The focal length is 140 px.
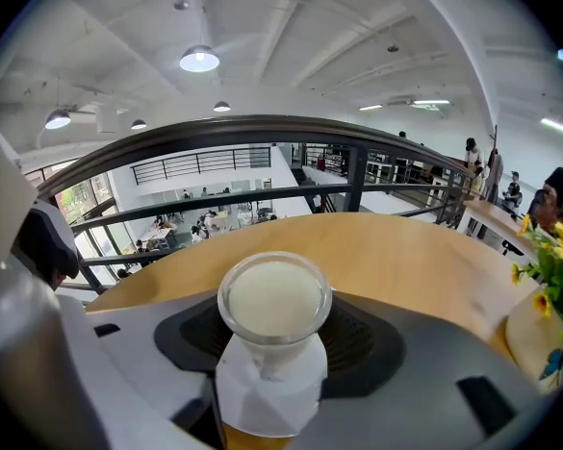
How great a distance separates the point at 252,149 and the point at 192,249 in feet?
19.443

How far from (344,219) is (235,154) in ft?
19.337

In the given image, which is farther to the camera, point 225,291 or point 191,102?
point 191,102

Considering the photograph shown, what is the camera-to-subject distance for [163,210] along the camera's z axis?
38.2 cm

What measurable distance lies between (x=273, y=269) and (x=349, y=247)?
18.3cm

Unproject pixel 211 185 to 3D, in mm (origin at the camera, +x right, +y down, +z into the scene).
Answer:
(-2659, -1508, 5075)

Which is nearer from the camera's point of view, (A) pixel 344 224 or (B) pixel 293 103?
(A) pixel 344 224

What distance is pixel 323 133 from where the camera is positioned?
15.67 inches

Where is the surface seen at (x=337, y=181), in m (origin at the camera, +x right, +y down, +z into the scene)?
(1.546, -1.208, 3.784)

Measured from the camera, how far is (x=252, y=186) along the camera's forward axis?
5326 mm

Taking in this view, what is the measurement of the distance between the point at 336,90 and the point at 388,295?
649.8 cm

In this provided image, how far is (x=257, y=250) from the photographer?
22.0 cm

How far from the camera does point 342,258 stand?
0.662 feet

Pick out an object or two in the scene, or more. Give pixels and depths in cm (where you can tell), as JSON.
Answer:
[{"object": "cup", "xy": [273, 300], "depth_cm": 6.8}, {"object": "dish", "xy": [262, 404]}]

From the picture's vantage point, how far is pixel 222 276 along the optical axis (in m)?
0.174

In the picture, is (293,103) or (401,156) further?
(293,103)

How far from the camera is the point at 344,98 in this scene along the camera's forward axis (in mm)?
4188

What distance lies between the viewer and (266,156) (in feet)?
17.969
